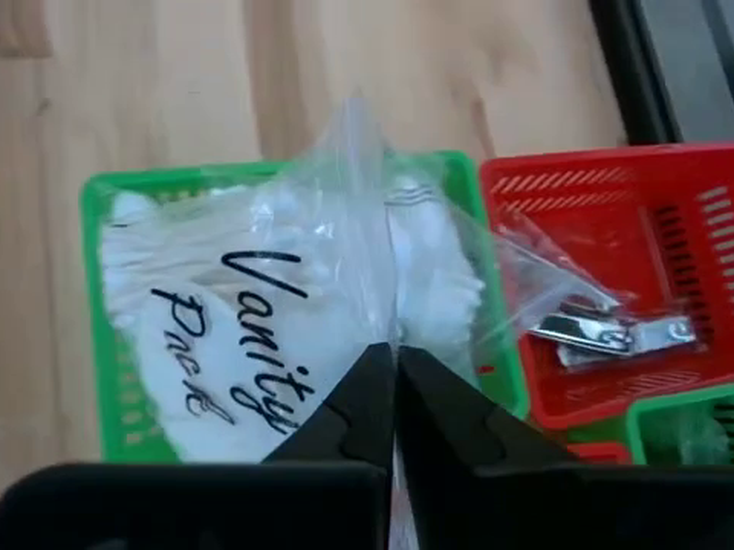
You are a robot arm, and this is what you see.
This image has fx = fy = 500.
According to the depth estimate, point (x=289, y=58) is 26.5 centimeters from the camera.
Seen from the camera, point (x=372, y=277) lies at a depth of 15.1 centimeters.
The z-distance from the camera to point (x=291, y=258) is 15.1 centimeters.
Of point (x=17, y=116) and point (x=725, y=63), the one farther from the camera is point (x=725, y=63).
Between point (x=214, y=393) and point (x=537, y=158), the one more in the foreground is point (x=214, y=393).
